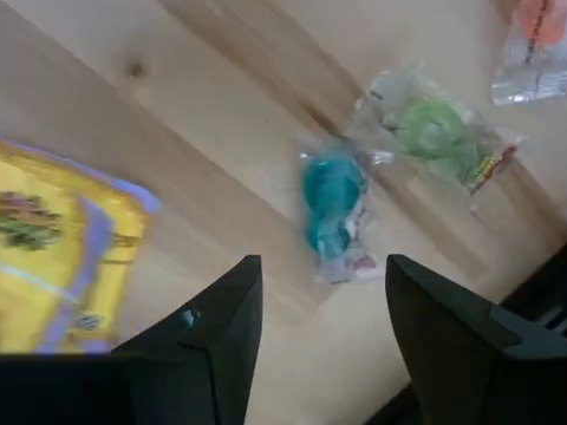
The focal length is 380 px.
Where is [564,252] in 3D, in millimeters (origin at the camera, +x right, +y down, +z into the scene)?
(143, 20, 189)

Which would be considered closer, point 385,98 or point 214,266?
point 385,98

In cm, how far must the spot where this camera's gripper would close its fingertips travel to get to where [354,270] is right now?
7.5

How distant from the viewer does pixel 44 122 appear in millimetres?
137

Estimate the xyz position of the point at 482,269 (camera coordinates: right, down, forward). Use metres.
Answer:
(0.101, 0.029, 0.191)

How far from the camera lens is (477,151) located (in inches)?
6.44

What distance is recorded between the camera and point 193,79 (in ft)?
0.450

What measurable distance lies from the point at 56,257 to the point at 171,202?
45 millimetres

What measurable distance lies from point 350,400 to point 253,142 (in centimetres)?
15.8

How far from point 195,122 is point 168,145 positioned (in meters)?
0.014

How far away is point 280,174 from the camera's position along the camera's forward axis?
0.512ft

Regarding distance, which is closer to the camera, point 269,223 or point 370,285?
point 269,223

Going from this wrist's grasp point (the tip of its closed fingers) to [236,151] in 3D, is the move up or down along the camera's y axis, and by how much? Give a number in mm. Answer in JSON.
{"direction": "up", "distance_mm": 41}

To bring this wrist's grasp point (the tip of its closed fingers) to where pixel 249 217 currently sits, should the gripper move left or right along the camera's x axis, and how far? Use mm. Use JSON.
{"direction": "left", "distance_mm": 29}

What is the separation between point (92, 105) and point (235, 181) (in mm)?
57

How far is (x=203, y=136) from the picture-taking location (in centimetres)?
14.6

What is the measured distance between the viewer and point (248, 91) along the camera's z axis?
0.141 m

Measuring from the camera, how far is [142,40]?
0.130 m

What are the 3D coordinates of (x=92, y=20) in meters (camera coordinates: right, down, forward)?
(-0.062, -0.062, 0.126)

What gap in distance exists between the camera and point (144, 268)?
0.165 metres

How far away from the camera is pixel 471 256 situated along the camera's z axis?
0.187 metres

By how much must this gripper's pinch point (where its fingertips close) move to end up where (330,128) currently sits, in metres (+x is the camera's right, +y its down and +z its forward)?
(0.003, -0.051, 0.042)

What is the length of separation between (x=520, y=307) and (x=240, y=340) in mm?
176

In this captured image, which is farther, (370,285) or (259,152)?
(370,285)

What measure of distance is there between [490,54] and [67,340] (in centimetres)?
20.6
